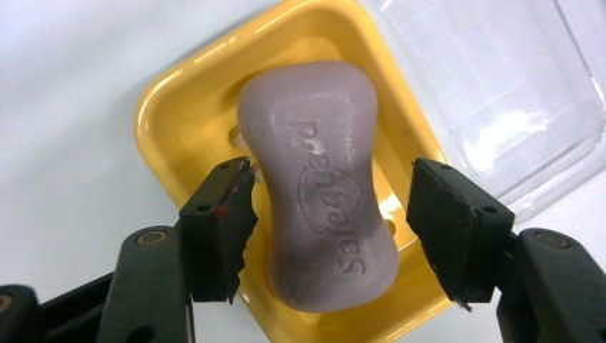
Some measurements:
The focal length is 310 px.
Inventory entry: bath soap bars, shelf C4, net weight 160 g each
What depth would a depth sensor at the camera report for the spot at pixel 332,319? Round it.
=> approximately 5 in
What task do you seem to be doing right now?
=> I seem to be picking up a bar of soap from a dish or putting it down there.
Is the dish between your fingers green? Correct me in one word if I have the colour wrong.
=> Yellow
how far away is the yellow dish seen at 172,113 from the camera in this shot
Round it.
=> approximately 4 in
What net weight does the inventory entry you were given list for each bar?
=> 160 g
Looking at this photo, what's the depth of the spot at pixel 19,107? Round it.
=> approximately 5 in
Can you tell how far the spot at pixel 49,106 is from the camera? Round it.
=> approximately 5 in
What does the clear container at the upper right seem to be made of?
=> Transparent plastic
